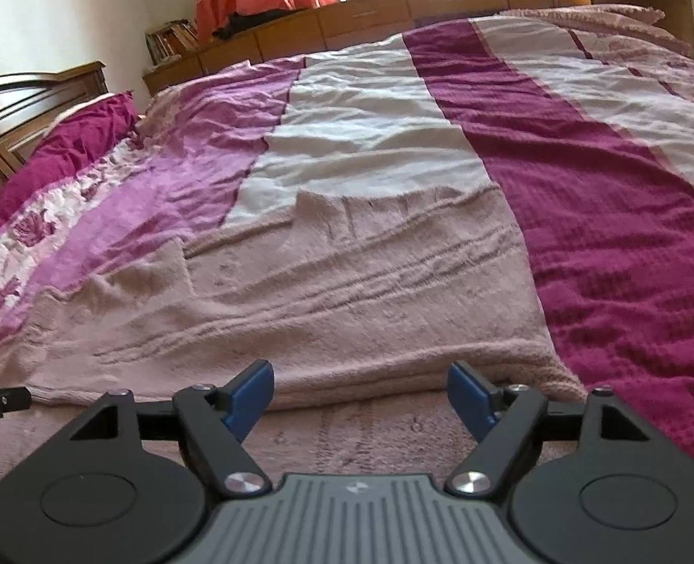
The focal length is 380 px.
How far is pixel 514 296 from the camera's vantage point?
0.639 feet

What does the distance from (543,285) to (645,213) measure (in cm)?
12.1

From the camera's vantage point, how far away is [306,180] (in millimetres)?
445

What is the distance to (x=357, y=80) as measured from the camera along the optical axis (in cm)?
76.9

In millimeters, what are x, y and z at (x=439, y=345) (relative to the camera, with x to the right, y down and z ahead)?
(48, 33, 195)

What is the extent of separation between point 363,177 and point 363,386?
10.89 inches

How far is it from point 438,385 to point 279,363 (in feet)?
0.305

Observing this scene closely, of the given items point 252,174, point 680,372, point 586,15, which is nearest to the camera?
point 680,372

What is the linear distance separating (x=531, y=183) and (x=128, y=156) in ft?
3.789

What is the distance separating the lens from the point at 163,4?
6.510 ft

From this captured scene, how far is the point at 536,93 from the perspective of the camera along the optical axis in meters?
0.489

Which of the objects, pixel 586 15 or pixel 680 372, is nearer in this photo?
pixel 680 372

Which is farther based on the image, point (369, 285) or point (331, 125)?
point (331, 125)

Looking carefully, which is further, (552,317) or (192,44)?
(192,44)

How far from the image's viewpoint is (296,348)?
0.732 feet

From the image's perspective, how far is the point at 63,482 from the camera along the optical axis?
0.152 feet

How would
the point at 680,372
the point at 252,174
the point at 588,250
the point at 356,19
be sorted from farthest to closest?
the point at 356,19
the point at 252,174
the point at 588,250
the point at 680,372

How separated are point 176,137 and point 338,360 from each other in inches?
35.64

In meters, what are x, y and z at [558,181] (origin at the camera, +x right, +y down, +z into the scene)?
(0.182, -0.087, 0.289)

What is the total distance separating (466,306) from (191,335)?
0.180 metres

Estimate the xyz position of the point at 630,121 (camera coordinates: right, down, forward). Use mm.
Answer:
(343, -195, 344)

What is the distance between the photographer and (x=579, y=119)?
0.388 metres

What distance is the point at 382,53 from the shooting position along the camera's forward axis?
0.832 m
